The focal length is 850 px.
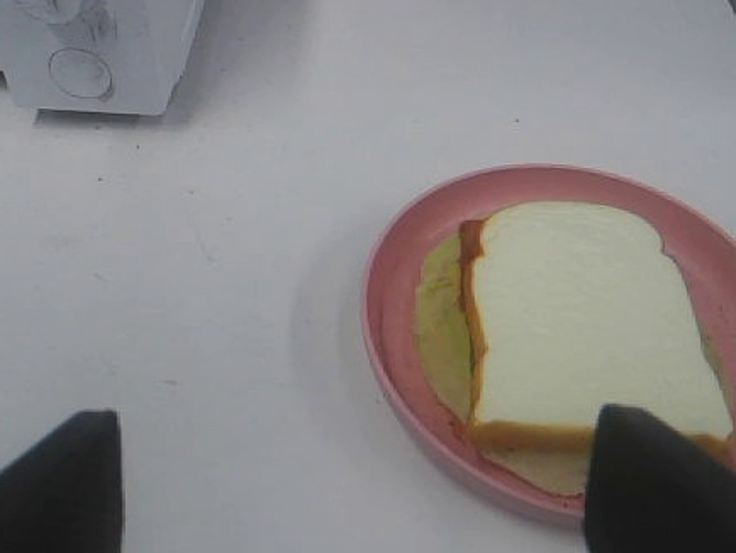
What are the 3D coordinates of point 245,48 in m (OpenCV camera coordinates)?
(-0.087, -0.161, 0.594)

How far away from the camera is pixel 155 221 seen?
483mm

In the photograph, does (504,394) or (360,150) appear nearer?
(504,394)

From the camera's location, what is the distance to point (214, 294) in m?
0.451

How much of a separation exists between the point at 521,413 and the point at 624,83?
12.56 inches

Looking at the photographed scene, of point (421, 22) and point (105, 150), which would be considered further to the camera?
point (421, 22)

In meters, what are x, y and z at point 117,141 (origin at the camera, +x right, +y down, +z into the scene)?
(-0.156, -0.084, 0.525)

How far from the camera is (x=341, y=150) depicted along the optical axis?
0.529 metres

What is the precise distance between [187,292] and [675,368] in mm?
245

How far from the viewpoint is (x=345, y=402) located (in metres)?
0.411

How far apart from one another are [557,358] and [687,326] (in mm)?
65

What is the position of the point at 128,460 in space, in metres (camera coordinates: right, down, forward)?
(-0.109, 0.083, 0.387)

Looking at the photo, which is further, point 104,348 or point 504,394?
point 104,348

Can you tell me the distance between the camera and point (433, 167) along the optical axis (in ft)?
1.712

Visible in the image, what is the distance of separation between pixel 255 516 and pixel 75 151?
26.7 cm

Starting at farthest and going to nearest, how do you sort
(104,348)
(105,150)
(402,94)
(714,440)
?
(402,94)
(105,150)
(104,348)
(714,440)

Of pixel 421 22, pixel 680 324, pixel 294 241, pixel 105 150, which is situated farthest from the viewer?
pixel 421 22

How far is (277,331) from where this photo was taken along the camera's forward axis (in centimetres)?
43.6

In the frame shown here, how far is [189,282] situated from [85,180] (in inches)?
4.13

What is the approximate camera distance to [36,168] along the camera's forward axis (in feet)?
1.663

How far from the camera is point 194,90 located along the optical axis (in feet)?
1.840

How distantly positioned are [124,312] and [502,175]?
0.717 ft

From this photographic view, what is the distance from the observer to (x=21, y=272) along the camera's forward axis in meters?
0.455
